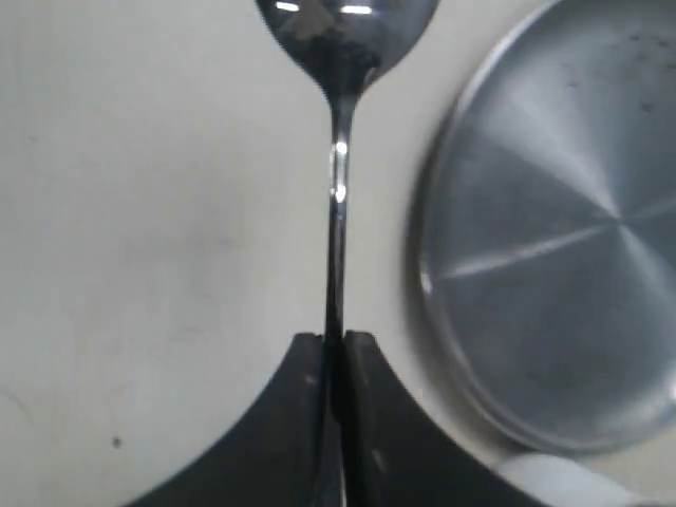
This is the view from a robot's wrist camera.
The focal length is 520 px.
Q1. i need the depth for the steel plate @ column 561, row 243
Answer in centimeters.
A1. 28 cm from the camera.

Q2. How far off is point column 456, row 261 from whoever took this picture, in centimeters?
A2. Approximately 26 cm.

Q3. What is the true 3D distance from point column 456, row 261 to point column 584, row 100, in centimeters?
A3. My estimate is 11 cm.

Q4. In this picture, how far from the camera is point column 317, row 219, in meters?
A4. It's about 0.24 m away.

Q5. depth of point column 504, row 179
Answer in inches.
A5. I'd estimate 11 in.

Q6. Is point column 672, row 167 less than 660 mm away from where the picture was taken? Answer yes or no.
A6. Yes

